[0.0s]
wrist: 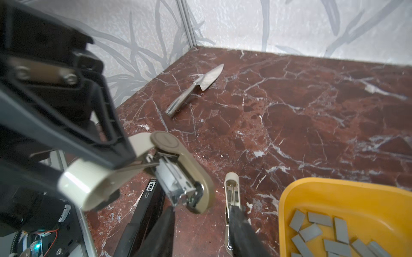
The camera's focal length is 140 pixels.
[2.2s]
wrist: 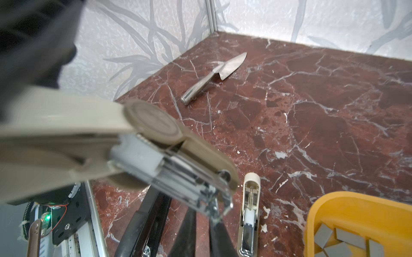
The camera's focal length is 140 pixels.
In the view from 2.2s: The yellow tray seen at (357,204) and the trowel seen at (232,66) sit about 41.7 cm from each other.
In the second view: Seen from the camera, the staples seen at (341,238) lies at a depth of 18.8 cm.
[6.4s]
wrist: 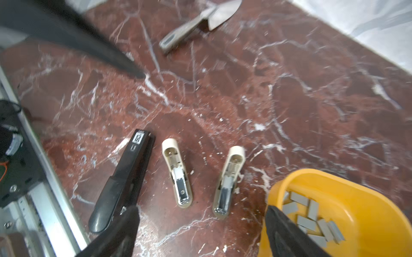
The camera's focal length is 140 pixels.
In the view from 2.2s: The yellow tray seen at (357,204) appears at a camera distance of 16.9 cm.
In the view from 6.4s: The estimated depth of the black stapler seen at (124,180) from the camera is 20.6 cm.
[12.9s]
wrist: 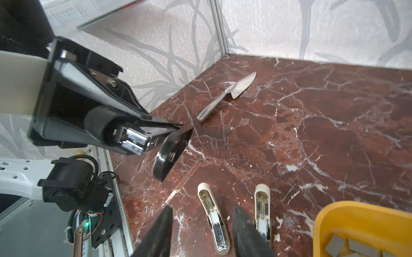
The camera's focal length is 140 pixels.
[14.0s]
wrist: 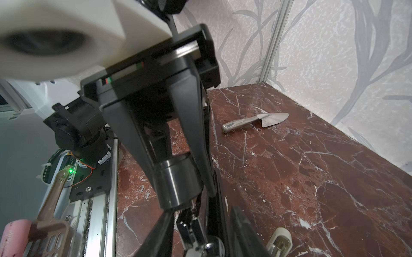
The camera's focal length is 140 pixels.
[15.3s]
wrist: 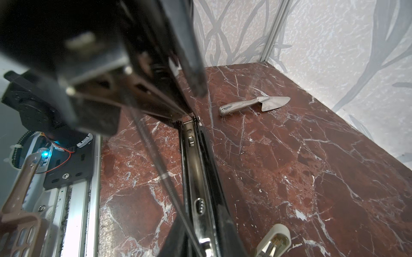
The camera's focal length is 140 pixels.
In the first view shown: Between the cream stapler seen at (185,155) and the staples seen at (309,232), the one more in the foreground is the cream stapler.
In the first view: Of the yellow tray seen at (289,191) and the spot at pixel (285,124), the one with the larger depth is the spot at pixel (285,124).
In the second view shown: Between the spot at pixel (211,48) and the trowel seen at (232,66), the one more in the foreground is the trowel seen at (232,66).
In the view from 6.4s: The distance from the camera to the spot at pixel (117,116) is 29.8 cm.
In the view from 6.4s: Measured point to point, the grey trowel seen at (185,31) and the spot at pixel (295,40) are 28.5 cm apart.
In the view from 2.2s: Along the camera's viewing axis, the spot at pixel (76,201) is 31.9 cm out.
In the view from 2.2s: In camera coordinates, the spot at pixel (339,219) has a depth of 19.6 cm.
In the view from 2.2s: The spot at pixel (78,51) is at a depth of 48.1 cm.
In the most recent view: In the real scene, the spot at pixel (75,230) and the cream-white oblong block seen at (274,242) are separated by 29.6 cm, point to point.
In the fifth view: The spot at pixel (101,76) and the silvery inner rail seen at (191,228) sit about 11.0 cm from each other.
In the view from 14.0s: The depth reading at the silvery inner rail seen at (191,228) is 8.5 cm.
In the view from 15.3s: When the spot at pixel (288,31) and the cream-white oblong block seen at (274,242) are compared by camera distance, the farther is the spot at pixel (288,31).
